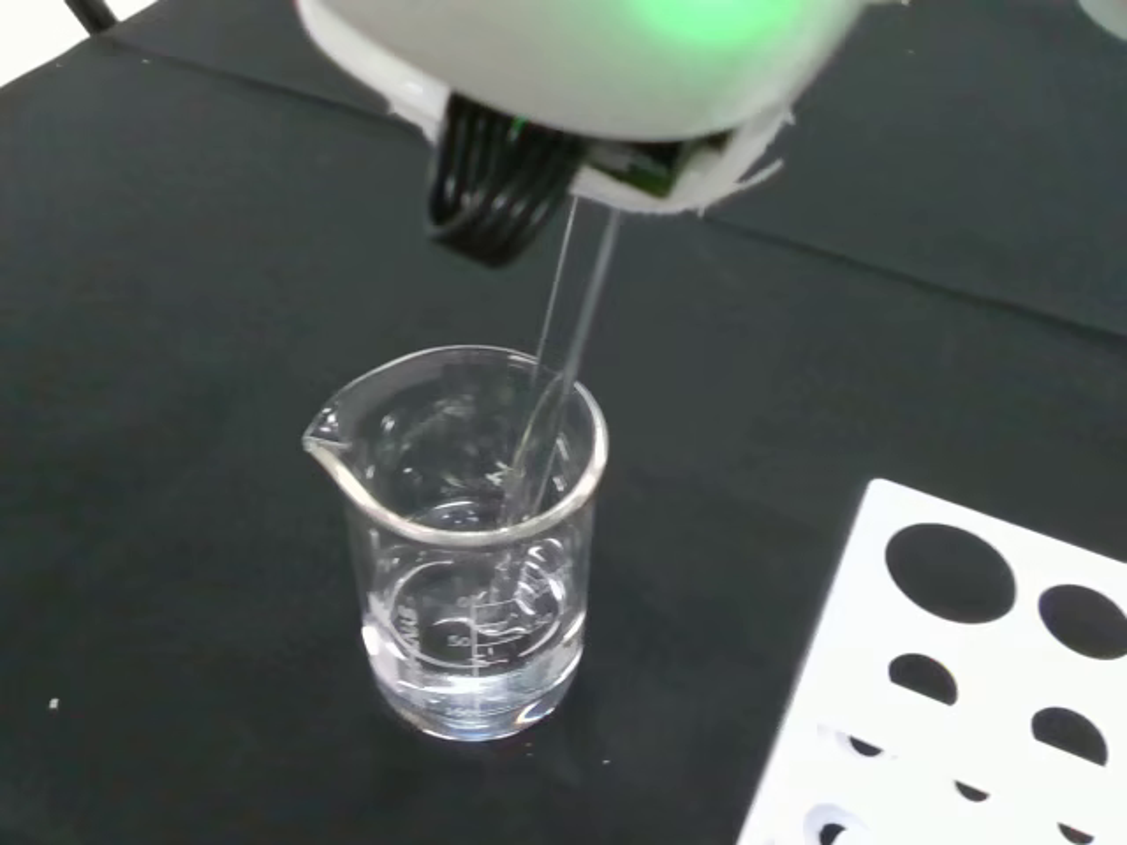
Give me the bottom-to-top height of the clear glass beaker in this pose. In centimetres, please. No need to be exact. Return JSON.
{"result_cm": 10}

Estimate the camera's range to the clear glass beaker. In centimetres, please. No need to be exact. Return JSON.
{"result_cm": 27}

